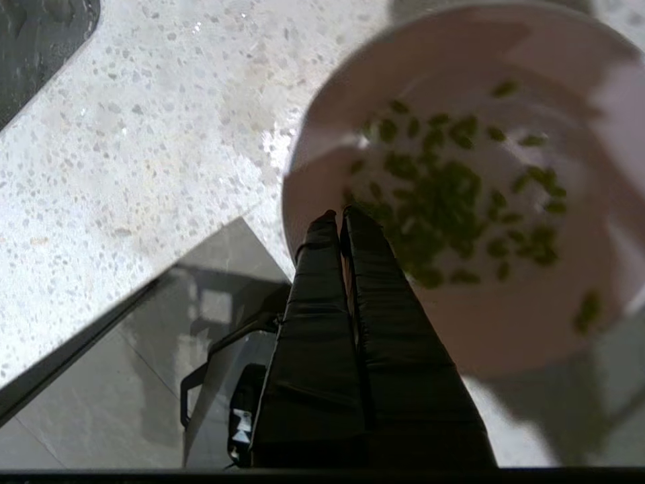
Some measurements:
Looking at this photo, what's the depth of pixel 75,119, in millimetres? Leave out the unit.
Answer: 198
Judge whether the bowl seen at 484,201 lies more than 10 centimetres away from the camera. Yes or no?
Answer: Yes
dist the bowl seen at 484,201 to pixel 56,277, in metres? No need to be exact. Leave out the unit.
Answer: 0.22
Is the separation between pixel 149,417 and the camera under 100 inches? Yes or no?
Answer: Yes
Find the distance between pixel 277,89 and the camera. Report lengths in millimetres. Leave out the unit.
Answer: 180
